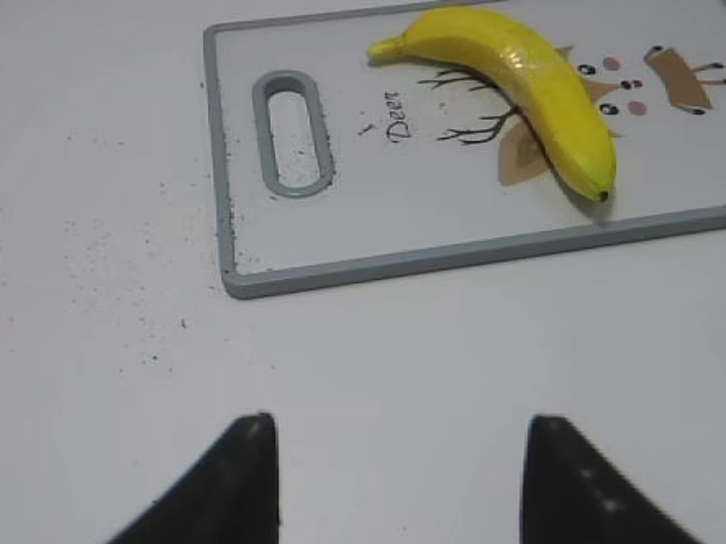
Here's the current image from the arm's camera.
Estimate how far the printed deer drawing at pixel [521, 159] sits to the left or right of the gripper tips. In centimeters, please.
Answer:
7.3 cm to the right.
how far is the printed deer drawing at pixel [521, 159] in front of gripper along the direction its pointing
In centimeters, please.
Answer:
That'd be 34.9 cm.
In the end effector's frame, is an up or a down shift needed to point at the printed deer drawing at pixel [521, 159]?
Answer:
You'd move down.
